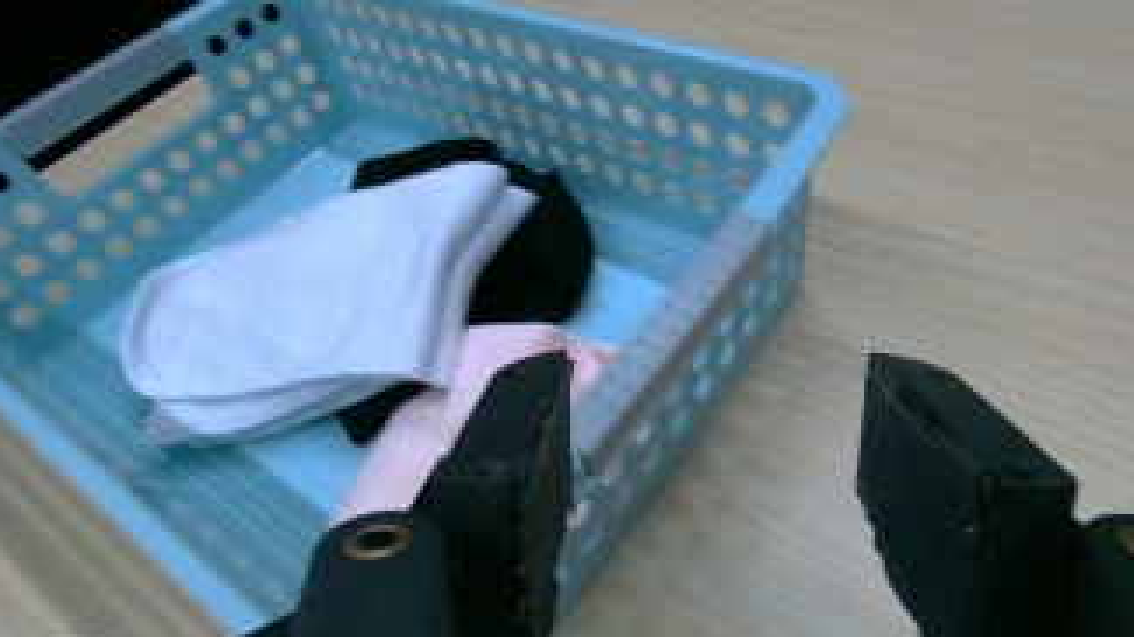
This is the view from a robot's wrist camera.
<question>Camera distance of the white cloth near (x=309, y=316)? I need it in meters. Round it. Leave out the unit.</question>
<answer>0.27</answer>
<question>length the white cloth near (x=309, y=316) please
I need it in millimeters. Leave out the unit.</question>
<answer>141</answer>
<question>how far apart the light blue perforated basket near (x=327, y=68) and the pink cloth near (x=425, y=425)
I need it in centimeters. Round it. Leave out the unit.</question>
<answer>23</answer>
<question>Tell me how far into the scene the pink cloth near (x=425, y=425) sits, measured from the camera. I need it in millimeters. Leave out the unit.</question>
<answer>249</answer>
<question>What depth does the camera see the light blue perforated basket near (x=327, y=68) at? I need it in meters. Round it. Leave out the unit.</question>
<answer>0.38</answer>
